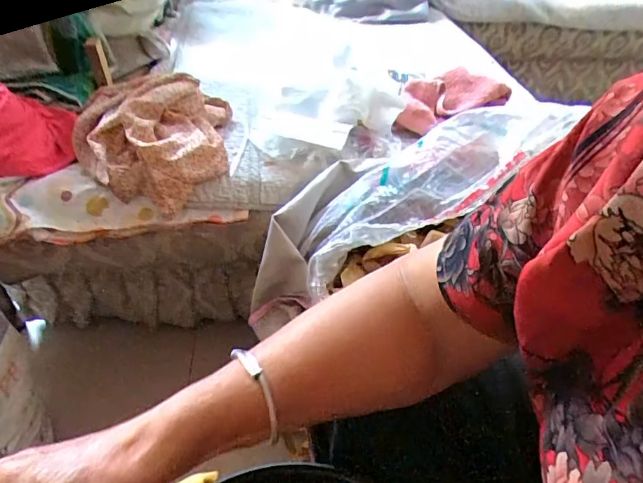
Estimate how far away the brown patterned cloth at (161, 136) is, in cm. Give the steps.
Edge pixels: (73, 148), (226, 149)
Physical size ≈ 23.0 cm
Size in the image = √((226 − 73)² + (149 − 148)²) = 153 px
Focal length ≈ 460 px
Distance = focal length × physical size ÷ size in the image = 460 × 23.0 ÷ 153 = 69.2 cm
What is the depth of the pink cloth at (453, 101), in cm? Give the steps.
Edge pixels: (394, 128), (507, 85)
Physical size ≈ 20.5 cm
Size in the image = √((507 − 394)² + (128 − 85)²) = 121 px
Distance = focal length × physical size ÷ size in the image = 460 × 20.5 ÷ 121 = 77.9 cm
